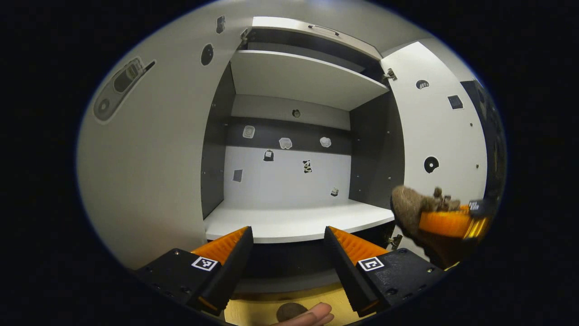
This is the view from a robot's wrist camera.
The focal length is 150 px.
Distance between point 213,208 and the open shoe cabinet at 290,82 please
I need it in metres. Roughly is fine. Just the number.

0.48

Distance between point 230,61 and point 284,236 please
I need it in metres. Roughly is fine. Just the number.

0.48

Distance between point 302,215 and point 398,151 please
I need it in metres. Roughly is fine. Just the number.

0.34

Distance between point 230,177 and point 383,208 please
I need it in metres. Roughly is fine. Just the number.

0.51

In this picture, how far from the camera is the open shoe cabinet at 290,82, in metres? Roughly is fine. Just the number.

0.39

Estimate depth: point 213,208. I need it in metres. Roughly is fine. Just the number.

0.32

